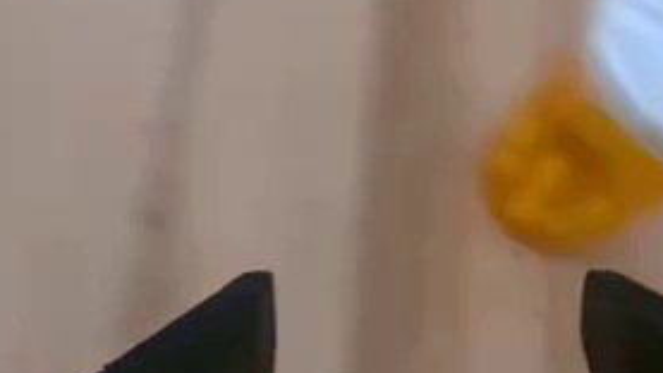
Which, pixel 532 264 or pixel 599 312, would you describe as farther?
pixel 532 264

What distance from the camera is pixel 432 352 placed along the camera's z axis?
0.176m

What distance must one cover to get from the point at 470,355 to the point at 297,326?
4.0cm

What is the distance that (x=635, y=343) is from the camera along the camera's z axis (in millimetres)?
88

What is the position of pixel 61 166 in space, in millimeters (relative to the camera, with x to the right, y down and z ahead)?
(-60, -5, 174)

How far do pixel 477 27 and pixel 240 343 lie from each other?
14.6cm

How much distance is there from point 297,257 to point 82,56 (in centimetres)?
6.9

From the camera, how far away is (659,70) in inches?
5.16

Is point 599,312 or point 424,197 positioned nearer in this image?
point 599,312

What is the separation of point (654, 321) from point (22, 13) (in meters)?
0.157

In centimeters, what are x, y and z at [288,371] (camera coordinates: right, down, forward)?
(-0.9, 4.0, 16.8)

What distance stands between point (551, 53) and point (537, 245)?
57mm

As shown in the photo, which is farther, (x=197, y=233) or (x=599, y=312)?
(x=197, y=233)

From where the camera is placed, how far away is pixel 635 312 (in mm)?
89

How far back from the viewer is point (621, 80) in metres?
0.129

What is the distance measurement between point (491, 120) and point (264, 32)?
0.063m

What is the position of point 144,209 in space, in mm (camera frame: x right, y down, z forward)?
(-41, 5, 174)

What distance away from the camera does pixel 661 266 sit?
0.642 feet

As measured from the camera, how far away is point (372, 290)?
0.584 ft

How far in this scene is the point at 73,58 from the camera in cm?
18.3

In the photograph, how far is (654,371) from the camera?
0.084 metres
